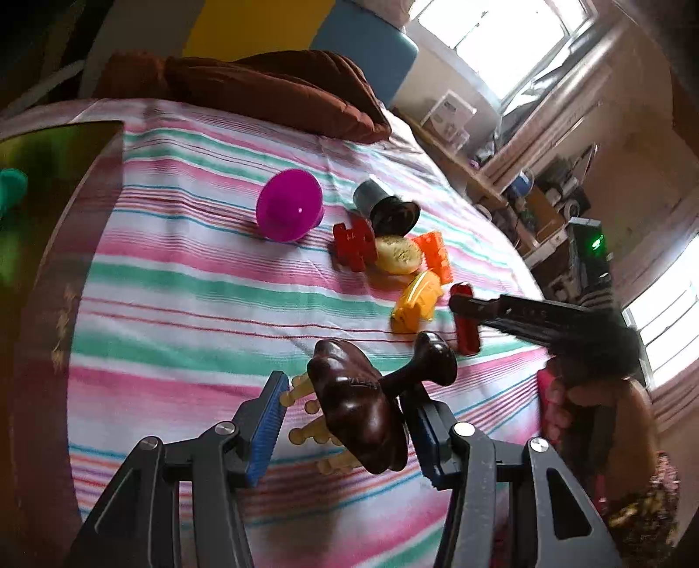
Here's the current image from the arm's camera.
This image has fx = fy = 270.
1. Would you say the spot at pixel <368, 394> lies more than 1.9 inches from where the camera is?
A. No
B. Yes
B.
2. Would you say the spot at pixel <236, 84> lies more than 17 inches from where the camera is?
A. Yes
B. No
B.
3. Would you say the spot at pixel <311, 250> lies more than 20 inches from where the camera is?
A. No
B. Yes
A.
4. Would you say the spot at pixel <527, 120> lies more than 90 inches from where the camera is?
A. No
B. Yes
A.
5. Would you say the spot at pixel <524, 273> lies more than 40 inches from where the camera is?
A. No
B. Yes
A.
